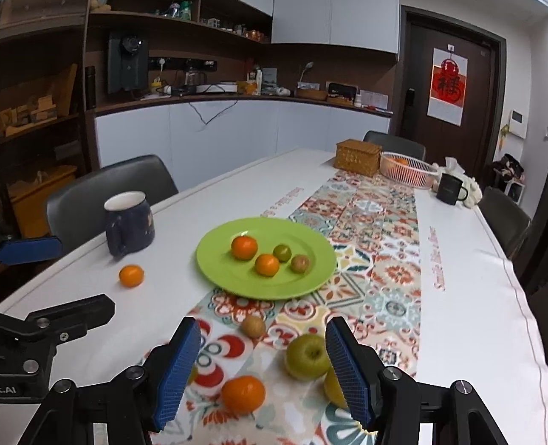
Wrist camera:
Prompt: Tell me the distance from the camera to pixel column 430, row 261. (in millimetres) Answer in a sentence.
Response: I'd say 453 mm.

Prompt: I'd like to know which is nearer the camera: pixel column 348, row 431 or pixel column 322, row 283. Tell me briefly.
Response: Pixel column 348, row 431, by the look of it.

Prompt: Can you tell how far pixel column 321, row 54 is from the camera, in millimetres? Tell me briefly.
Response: Close to 1942 mm.

